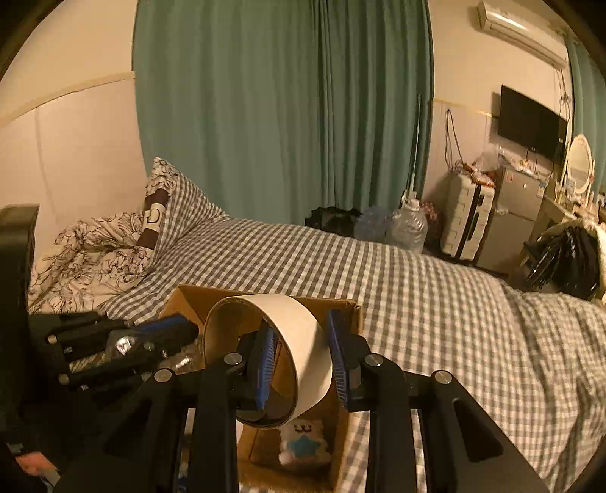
estimated depth of point (484, 198) - 1.147 meters
front-most of point (324, 385), point (278, 271) - point (324, 385)
point (283, 66) camera depth - 1.082 meters
